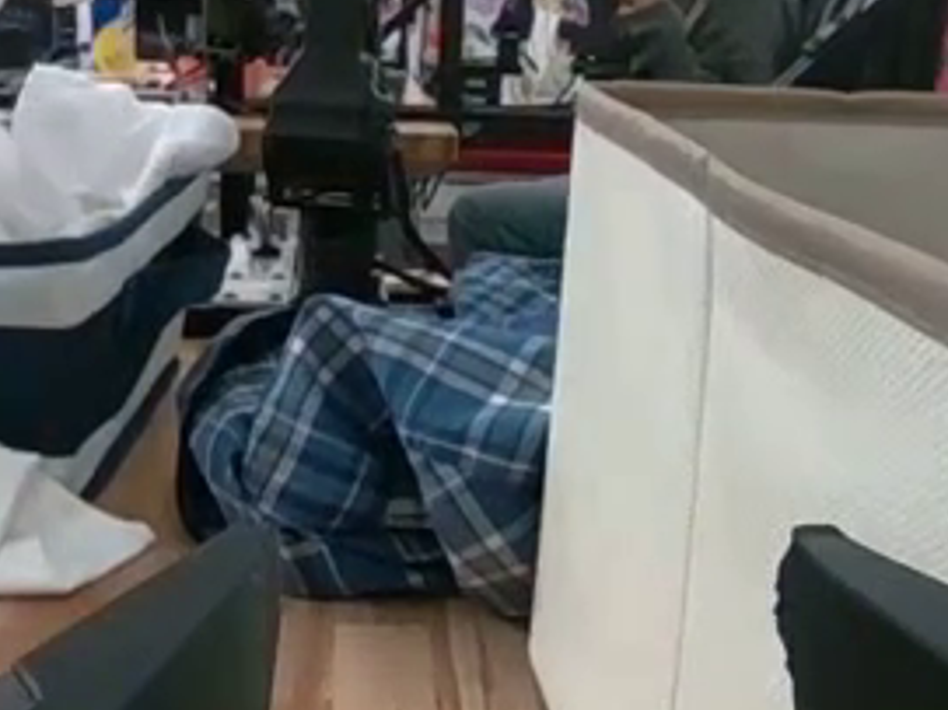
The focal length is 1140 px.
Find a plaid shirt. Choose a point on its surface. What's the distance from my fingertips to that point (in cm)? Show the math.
Where the fingertips would meet: pixel (544, 586), depth ~ 11.0 cm
Plaid shirt: pixel (365, 410), depth ~ 43.4 cm
Forward = object depth - fingertip depth = 43.4 - 11.0 = 32.4 cm
Right of the fingertips ~ -3.8 cm
Down from the fingertips ~ -1.0 cm
Straight-line distance = sqrt(forward**2 + right**2 + down**2) = sqrt(32.4**2 + (-3.8)**2 + (-1.0)**2) = 32.6 cm
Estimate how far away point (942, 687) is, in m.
0.076
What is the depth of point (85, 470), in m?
0.527
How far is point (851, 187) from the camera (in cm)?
33.0
